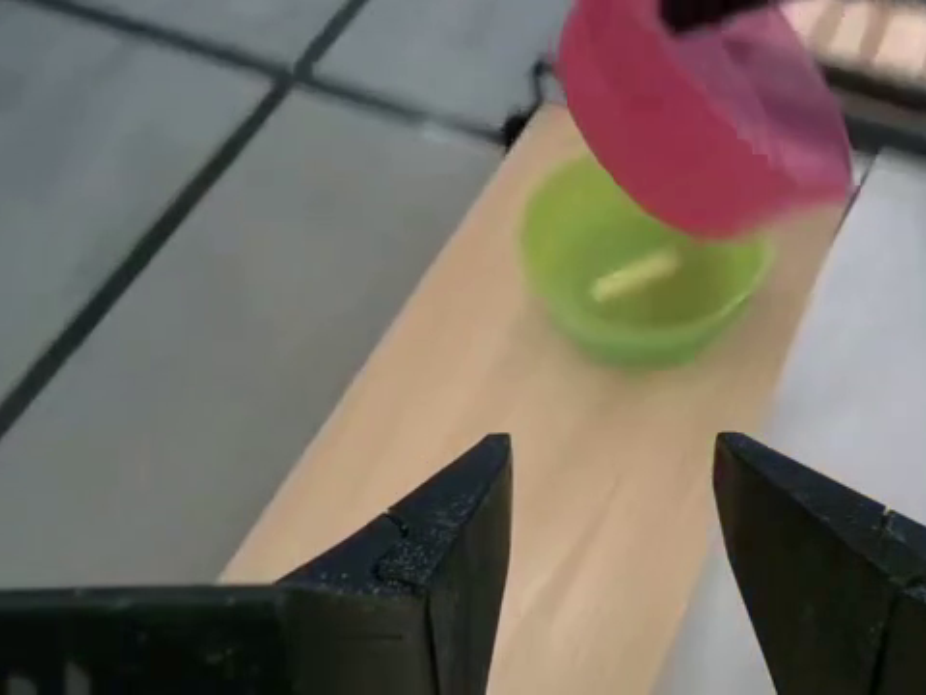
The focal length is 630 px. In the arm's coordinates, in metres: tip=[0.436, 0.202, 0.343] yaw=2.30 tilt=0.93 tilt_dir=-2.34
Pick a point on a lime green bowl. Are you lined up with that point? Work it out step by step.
Lime green bowl: at (639, 290)
Going straight down, the gripper lands at: (624, 638)
Error right in the picture ~ 0.017 m
Error up in the picture ~ 0.168 m
Picture right, in the arm's axes = (cos(yaw), sin(yaw)) = (cos(2.30), sin(2.30)) = (-0.666, 0.746)
Picture up, in the arm's axes = (-sin(yaw), cos(yaw)) = (-0.746, -0.666)
Move = error right * picture right + error up * picture up = 0.017 * (-0.666, 0.746) + 0.168 * (-0.746, -0.666) = (-0.137, -0.099) m
Goal = tip + move = (0.436, 0.202) + (-0.137, -0.099) = (0.299, 0.103) m
Length of the move = sqrt((-0.137)**2 + (-0.099)**2) = 0.169 m
Lined up (within 0.02 m)? 0.169 >= 0.02, so no
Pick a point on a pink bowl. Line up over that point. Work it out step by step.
Pink bowl: at (695, 107)
Going straight down, the gripper lands at: (624, 638)
Error right in the picture ~ 0.033 m
Error up in the picture ~ 0.139 m
Picture right, in the arm's axes = (cos(yaw), sin(yaw)) = (cos(2.30), sin(2.30)) = (-0.666, 0.746)
Picture up, in the arm's axes = (-sin(yaw), cos(yaw)) = (-0.746, -0.666)
Move = error right * picture right + error up * picture up = 0.033 * (-0.666, 0.746) + 0.139 * (-0.746, -0.666) = (-0.126, -0.068) m
Goal = tip + move = (0.436, 0.202) + (-0.126, -0.068) = (0.310, 0.134) m
Length of the move = sqrt((-0.126)**2 + (-0.068)**2) = 0.143 m
Lined up before moving (within 0.02 m)? 0.143 >= 0.02, so no
